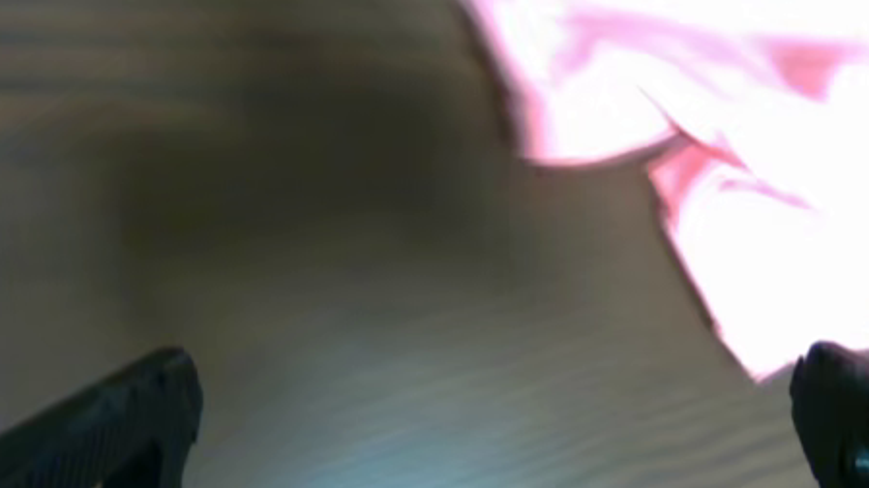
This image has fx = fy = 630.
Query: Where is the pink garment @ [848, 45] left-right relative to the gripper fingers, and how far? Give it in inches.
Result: 6.2 inches to the right
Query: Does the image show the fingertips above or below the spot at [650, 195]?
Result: below
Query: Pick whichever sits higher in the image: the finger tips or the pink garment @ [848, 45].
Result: the pink garment @ [848, 45]
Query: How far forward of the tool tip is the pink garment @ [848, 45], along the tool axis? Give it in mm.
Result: 204 millimeters
